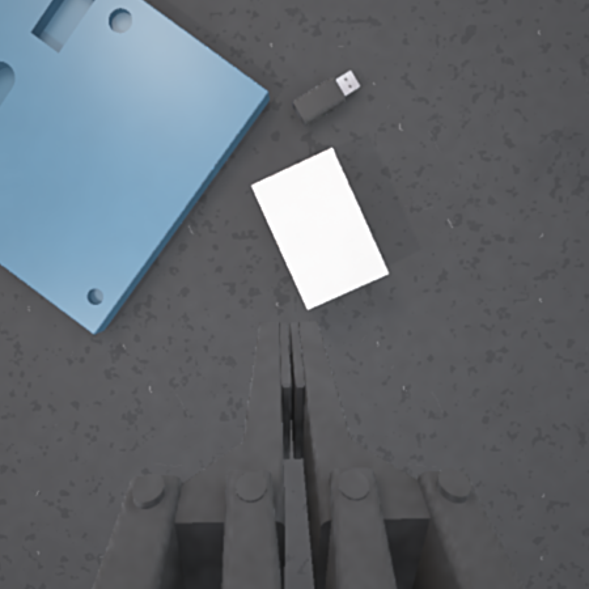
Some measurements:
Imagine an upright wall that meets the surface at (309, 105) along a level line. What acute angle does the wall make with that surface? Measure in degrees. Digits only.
90
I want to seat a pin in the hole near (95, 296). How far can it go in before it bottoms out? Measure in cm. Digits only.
0.5
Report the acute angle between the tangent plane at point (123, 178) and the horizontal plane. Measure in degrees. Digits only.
0
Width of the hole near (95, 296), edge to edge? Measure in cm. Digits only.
1.1
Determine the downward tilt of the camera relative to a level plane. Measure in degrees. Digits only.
84
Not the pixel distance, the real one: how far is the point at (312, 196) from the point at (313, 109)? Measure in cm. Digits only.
6.2
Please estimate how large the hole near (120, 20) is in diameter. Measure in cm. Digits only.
1.6
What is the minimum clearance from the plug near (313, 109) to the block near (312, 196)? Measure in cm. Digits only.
2.5
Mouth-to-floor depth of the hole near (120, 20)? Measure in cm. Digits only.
0.5
